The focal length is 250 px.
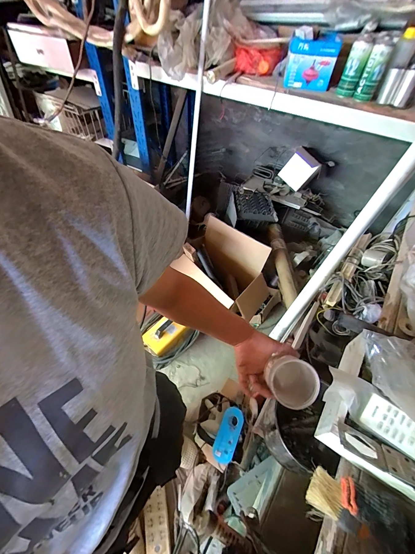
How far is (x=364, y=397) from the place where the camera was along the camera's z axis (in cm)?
34.6

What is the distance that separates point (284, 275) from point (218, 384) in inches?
27.62

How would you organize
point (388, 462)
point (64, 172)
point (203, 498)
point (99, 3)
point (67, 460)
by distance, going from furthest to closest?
point (99, 3) > point (203, 498) > point (388, 462) > point (67, 460) > point (64, 172)

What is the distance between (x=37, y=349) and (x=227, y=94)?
1.250 m

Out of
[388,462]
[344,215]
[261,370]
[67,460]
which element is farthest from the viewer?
[344,215]

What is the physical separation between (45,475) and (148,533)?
1105 millimetres

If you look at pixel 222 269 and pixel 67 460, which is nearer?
pixel 67 460

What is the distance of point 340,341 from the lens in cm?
73.8

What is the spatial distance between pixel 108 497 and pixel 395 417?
36.4 centimetres

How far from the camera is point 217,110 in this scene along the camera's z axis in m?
1.699

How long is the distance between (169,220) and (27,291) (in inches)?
5.63

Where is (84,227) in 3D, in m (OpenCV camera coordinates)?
(-0.080, -0.032, 0.160)

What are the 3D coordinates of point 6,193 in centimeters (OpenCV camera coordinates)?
(-11.2, -4.6, 13.6)

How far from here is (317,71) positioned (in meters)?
0.892

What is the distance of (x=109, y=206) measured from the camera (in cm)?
16.8

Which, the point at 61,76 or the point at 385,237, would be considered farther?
the point at 61,76

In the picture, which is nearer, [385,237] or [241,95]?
[385,237]

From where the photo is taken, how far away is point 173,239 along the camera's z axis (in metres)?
0.257

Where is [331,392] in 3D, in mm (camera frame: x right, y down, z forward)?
(176, 164, 350)

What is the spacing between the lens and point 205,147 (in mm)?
1938

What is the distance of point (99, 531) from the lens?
26.1 cm

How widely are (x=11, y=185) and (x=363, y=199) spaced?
6.040ft

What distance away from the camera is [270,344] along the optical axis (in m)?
0.512
